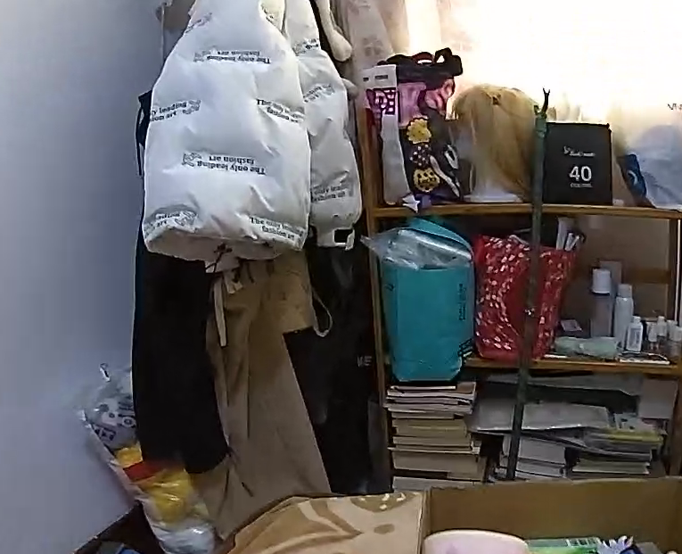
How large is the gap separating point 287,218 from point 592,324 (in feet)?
2.310

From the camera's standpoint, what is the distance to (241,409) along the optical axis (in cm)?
115.1

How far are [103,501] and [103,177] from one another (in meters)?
0.771

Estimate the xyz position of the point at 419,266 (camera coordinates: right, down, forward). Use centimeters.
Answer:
(15.1, -2.2, 106.7)

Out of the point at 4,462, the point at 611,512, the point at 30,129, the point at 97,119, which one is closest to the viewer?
the point at 611,512

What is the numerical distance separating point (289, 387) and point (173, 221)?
0.507 metres

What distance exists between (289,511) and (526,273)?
0.667m

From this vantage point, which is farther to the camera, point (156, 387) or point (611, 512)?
point (156, 387)

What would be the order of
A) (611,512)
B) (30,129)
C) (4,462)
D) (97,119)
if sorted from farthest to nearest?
(97,119)
(30,129)
(4,462)
(611,512)

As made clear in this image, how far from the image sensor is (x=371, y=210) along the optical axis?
3.756ft

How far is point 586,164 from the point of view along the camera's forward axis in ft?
3.310

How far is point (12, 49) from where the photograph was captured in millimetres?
971

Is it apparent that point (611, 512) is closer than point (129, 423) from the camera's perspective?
Yes

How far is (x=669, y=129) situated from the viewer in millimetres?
941

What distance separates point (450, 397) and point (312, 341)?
34.4cm

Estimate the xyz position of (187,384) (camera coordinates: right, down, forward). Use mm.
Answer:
(-311, 207, 1068)

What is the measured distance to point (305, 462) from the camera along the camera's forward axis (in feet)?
3.857

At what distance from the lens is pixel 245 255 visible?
1.054 m

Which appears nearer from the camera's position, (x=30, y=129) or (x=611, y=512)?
(x=611, y=512)

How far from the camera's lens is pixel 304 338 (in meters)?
1.253

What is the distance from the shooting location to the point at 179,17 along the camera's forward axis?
1382 mm

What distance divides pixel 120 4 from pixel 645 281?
1.480 meters

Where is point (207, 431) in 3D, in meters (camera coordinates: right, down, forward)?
(-0.284, 0.313, 1.097)
